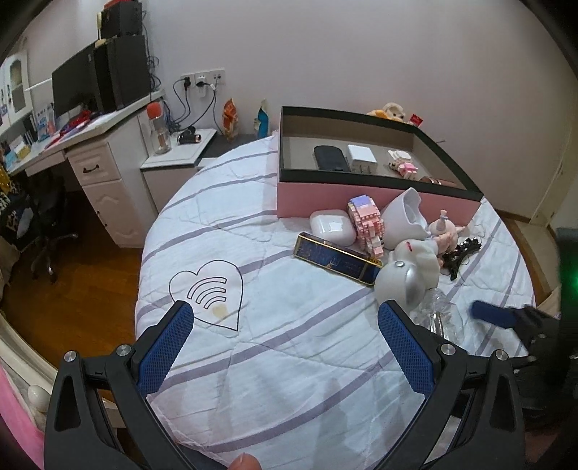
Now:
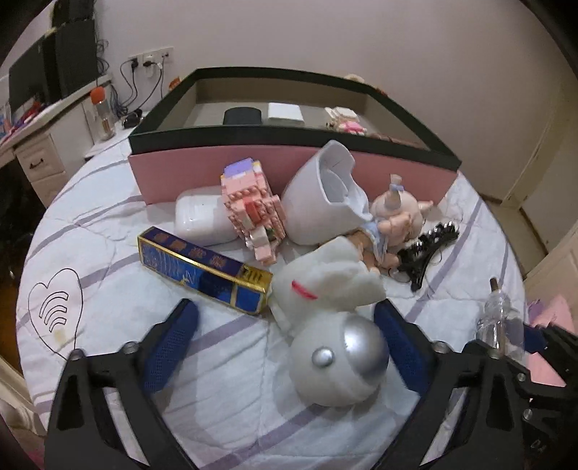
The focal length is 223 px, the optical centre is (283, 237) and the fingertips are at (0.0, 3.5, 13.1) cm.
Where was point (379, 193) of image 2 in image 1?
[433, 220]
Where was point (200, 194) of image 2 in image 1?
[329, 214]
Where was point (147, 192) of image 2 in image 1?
[283, 209]
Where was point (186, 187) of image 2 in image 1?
[316, 209]
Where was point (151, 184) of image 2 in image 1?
[288, 204]
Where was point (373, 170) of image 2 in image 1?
[428, 204]
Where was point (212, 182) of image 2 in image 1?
[334, 207]
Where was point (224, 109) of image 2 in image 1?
[311, 145]
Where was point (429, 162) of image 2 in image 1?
[463, 197]
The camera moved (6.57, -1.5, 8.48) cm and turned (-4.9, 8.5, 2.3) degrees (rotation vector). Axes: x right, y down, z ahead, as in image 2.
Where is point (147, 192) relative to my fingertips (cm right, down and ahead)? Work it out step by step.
Match in image 1: (283, 209)
Lens distortion: too large to triangulate
Estimated depth ~ 14.2 cm
Right of the camera ~ -10.2 cm
Down from the camera ~ -3.4 cm
From the fingertips = (right, down, depth) - fingertips = (-10.2, -3.4, 14.2) - (0.0, 3.5, 13.1) = (-10.2, -6.9, 1.1) cm
Between the fingers? no
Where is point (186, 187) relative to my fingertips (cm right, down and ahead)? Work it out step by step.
Match in image 1: (316, 209)
Lens distortion: too large to triangulate
Estimated depth ~ 14.6 cm
Right of the camera ~ -6.9 cm
Down from the camera ~ -3.6 cm
From the fingertips = (right, down, depth) - fingertips = (-6.9, -3.6, 14.6) - (0.0, 3.5, 13.1) = (-6.9, -7.1, 1.5) cm
Between the fingers? no
